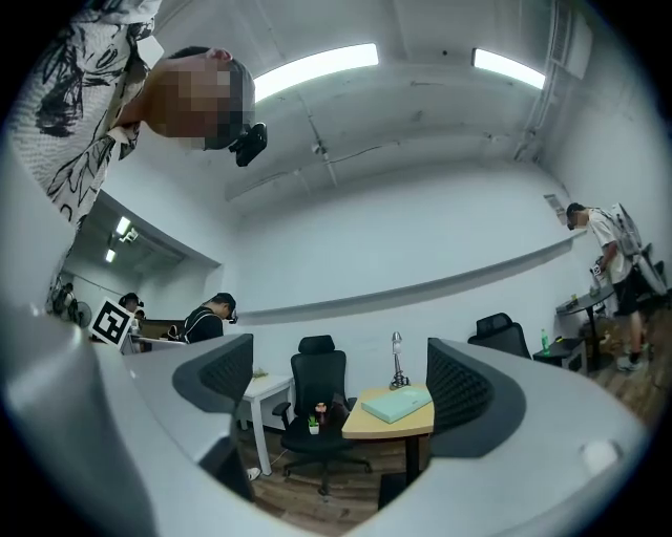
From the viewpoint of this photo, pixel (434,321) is 1.32m away.
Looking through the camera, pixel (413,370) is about 1.20m away.
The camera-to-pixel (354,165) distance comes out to 1.91m.
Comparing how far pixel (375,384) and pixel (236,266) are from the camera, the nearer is pixel (375,384).
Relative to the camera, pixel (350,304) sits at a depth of 1.60m.
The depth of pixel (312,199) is 2.13m.
